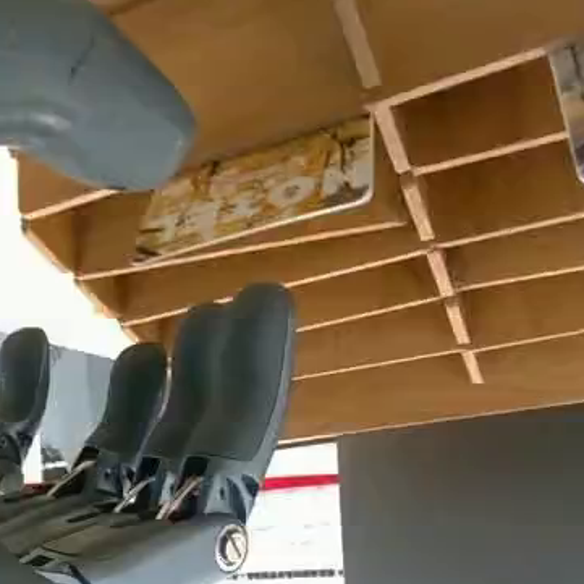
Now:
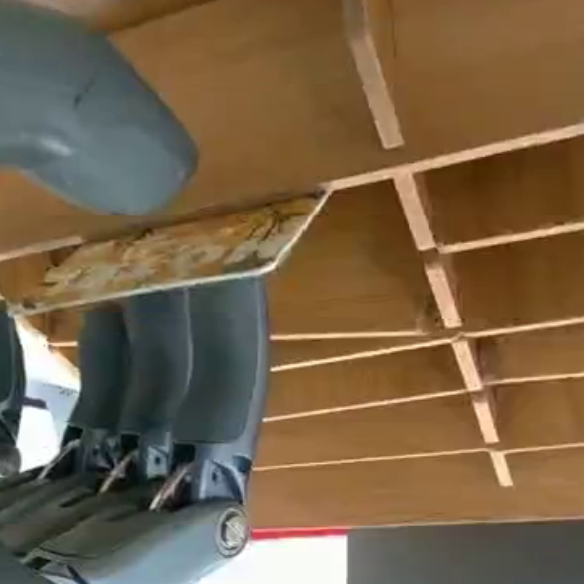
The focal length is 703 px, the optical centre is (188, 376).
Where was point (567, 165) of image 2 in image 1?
[514, 93]
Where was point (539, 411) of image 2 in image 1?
[502, 314]
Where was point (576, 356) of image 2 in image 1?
[530, 260]
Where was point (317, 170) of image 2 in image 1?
[312, 112]
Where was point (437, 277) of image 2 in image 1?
[412, 196]
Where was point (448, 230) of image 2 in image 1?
[420, 155]
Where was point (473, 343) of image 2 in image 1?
[444, 254]
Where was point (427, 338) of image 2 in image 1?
[406, 251]
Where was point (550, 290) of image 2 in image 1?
[506, 202]
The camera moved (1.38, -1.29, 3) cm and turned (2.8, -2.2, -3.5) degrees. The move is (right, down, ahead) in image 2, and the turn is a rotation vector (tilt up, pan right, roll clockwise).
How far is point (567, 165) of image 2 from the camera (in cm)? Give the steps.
In image 1: (514, 93)
Lens distortion: small
With the camera's turn undone = (514, 93) rotated by (-2.8, 2.2, 3.5) degrees = (557, 148)
Shift in y = 148 − 165 = -17 px
Pixels from centre = 148 − 376 = -228 px
Depth = (focal length × move down − pixels from centre × move ahead) / shift = (703 × (-1.29) − (-228) × 3) / (-17) = (-906.87 − (-684)) / (-17) = -222.87 / (-17) = 13.1 cm
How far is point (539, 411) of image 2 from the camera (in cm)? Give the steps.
In image 1: (502, 314)
Lens distortion: small
With the camera's turn undone = (502, 314) rotated by (-2.8, 2.2, 3.5) degrees = (536, 368)
Shift in y = 368 − 411 = -43 px
Pixels from centre = 368 − 376 = -8 px
Depth = (focal length × move down − pixels from centre × move ahead) / shift = (703 × (-1.29) − (-8) × 3) / (-43) = (-906.87 − (-24)) / (-43) = -882.87 / (-43) = 20.5 cm
